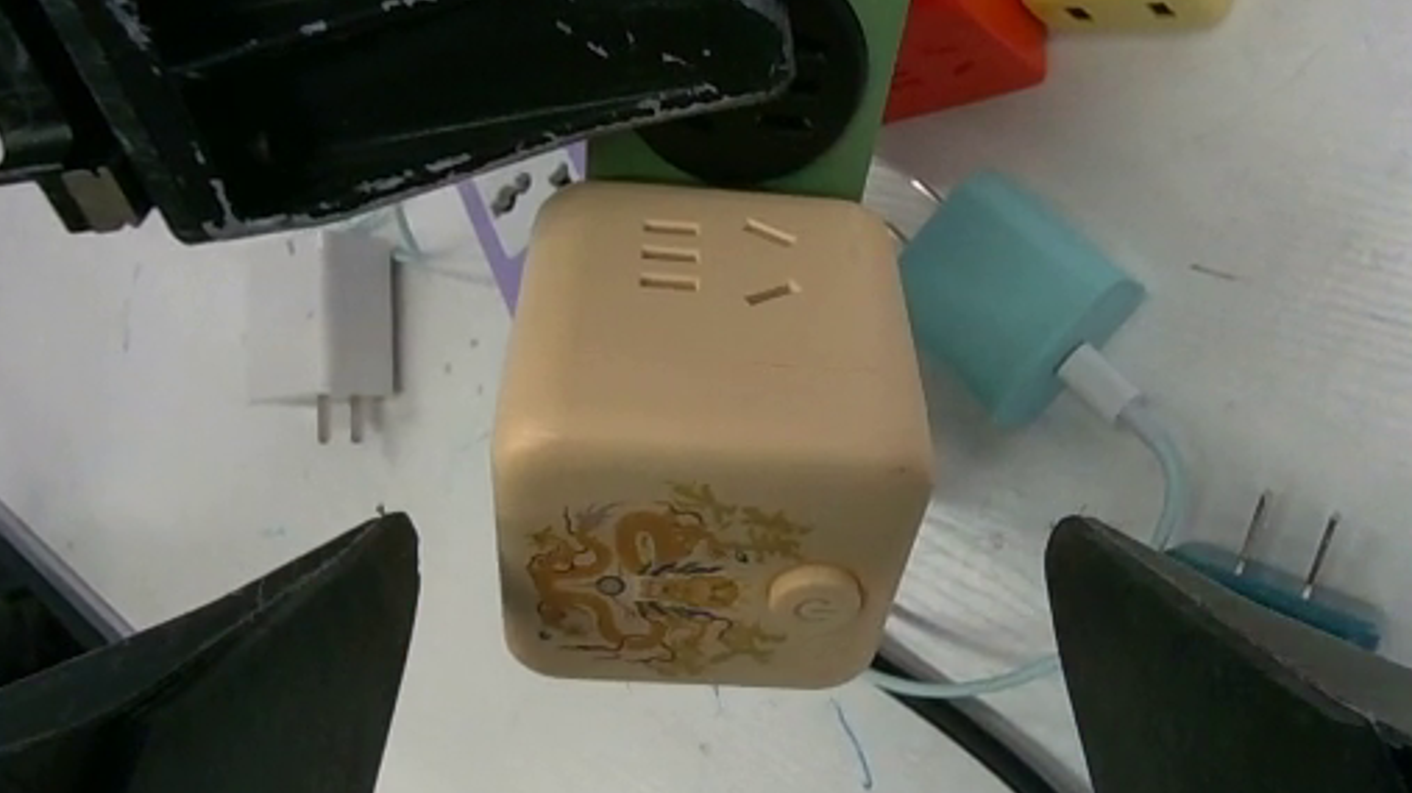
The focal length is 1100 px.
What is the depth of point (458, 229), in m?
0.370
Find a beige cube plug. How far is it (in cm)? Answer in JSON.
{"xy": [708, 452], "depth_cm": 12.8}
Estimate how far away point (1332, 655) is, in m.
0.094
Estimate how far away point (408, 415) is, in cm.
38.2
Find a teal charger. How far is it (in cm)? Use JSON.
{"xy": [1006, 285], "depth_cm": 23.4}
